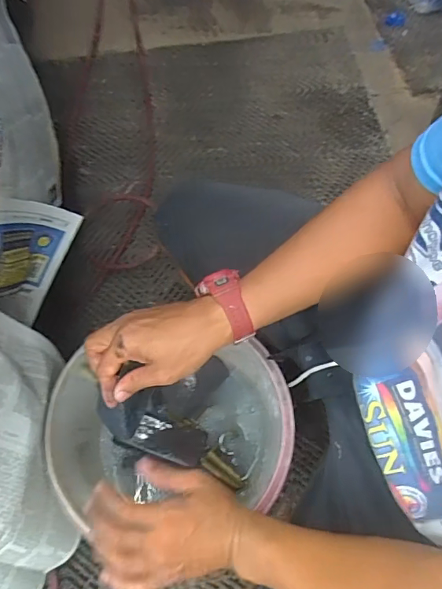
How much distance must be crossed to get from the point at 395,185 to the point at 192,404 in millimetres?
494

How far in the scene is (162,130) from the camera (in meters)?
1.113

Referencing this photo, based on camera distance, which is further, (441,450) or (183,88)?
(183,88)

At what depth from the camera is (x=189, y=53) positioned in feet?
3.966

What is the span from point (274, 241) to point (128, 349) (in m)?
0.255

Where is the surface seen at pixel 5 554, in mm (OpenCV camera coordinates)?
(-226, 271, 487)

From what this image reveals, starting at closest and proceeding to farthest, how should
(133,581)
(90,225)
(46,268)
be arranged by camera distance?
(133,581) → (46,268) → (90,225)

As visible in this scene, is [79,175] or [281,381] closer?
[281,381]

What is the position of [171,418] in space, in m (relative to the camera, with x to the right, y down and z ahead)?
(-0.081, 0.202, 0.758)

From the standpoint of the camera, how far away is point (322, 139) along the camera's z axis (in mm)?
1105

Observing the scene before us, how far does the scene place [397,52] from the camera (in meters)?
1.218

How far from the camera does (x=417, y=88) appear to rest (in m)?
1.171

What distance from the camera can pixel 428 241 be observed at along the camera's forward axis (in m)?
0.373

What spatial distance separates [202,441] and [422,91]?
101.7 centimetres

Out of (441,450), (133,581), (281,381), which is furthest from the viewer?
(281,381)

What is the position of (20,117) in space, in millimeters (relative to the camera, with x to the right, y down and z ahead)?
(-265, -233, 606)

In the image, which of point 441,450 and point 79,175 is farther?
point 79,175

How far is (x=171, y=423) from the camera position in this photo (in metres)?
0.753

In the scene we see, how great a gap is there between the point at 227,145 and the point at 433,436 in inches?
33.66

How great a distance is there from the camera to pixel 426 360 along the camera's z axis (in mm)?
402

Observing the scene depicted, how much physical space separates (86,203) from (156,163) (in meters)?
0.184

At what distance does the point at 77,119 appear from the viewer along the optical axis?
43.04 inches

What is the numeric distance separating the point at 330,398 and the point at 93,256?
601 mm
